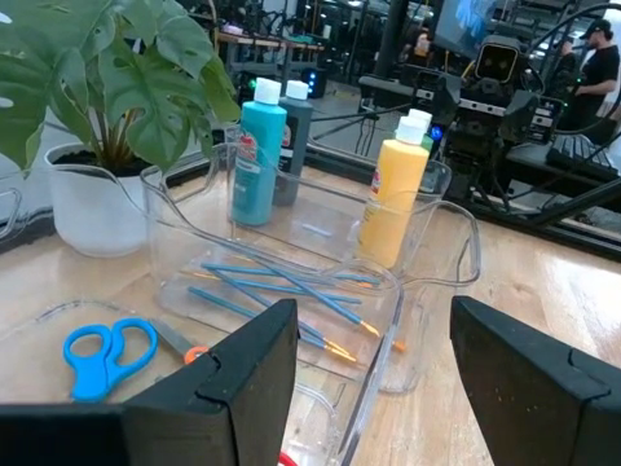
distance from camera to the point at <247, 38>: 474 cm
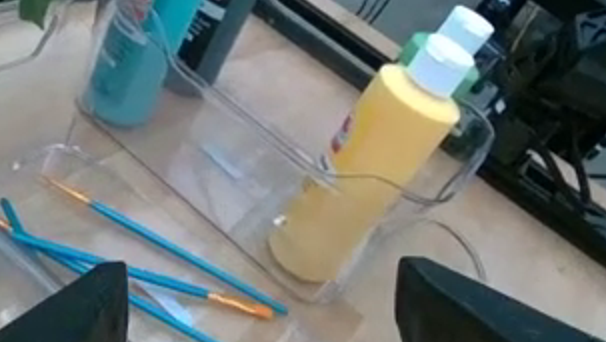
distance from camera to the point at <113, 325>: 9 cm
